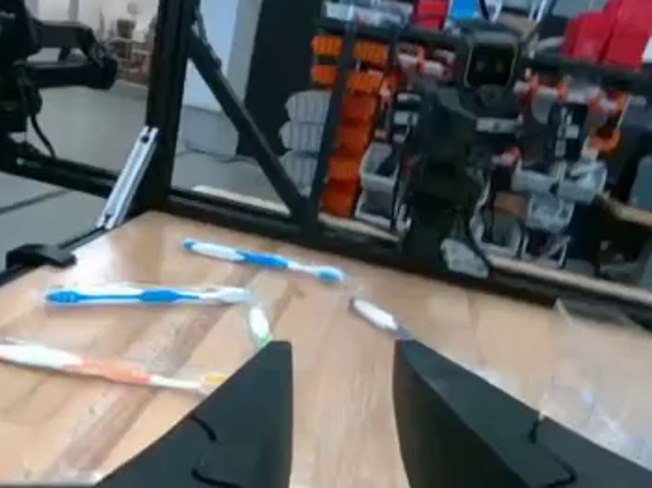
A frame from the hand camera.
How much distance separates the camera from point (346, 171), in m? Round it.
2.76 m or so.
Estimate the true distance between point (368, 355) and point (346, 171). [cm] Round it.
Around 227 cm.
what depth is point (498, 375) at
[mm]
Depth: 549 mm.
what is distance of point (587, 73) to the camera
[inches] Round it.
Close to 86 in.
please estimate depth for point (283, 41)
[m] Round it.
The depth is 4.23 m.
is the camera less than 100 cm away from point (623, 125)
no
